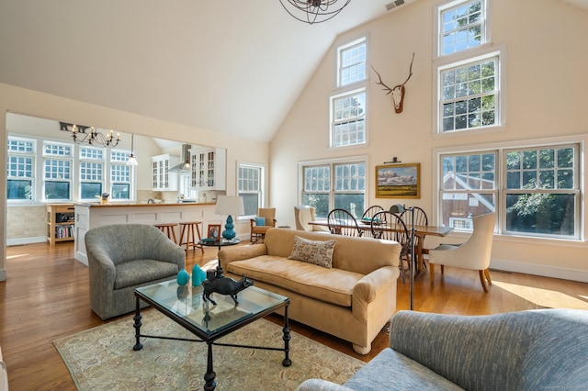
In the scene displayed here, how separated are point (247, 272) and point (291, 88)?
198 inches

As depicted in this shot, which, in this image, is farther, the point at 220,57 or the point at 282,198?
the point at 282,198

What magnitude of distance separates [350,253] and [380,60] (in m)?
4.51

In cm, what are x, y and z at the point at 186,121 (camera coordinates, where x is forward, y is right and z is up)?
(562, -234, 160)

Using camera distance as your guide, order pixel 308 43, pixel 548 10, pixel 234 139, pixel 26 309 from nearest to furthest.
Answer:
pixel 26 309 < pixel 548 10 < pixel 308 43 < pixel 234 139

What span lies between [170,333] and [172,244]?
3.77 ft

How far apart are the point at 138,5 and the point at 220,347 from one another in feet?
14.8

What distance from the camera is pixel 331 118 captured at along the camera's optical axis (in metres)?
6.24

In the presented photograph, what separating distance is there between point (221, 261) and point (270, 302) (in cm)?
132

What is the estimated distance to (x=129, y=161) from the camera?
22.1 ft

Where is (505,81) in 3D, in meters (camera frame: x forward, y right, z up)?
(4.18, 3.41, 1.84)

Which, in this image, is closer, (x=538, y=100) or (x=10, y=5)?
(x=10, y=5)

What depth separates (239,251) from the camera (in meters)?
3.18

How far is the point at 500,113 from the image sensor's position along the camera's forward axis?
4.24m

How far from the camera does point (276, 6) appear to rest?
458 cm

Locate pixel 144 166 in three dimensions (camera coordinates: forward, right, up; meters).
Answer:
(8.93, -5.14, 1.00)

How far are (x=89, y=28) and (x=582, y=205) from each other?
7.42m

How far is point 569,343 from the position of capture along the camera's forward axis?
2.87 feet

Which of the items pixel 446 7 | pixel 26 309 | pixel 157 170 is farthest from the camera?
pixel 157 170

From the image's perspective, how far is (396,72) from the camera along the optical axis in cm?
522

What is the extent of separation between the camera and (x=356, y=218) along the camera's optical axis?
19.2 ft

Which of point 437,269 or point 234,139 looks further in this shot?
point 234,139

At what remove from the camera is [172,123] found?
17.9 feet
